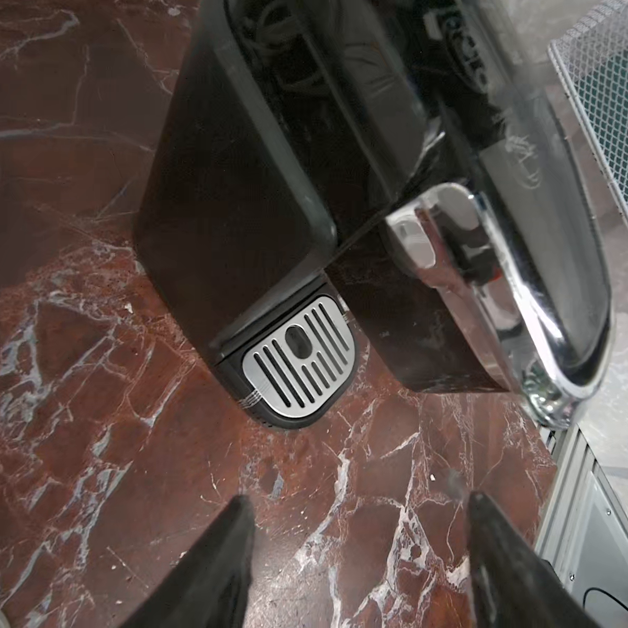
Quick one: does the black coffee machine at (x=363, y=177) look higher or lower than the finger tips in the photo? higher
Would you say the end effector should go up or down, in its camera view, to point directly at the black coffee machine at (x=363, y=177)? up
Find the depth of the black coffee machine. 108 millimeters
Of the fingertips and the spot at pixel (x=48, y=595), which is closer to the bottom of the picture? the spot at pixel (x=48, y=595)
